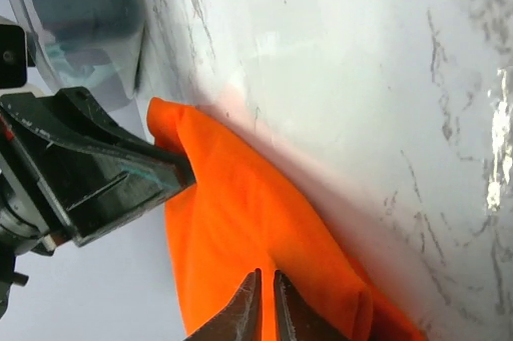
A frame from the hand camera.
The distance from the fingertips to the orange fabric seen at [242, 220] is 2.9 cm.
